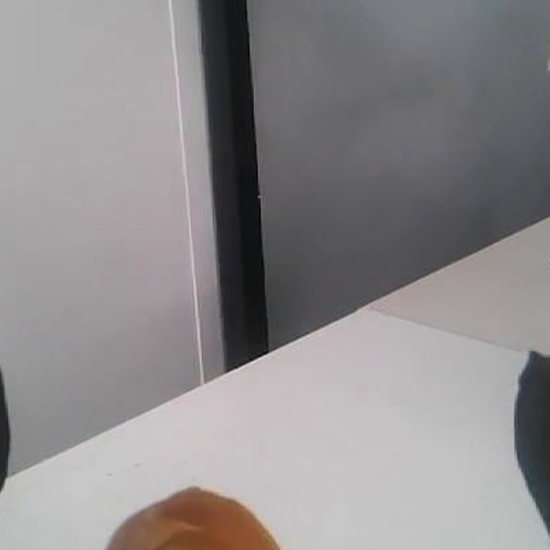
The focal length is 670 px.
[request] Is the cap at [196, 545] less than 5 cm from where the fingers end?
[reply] Yes
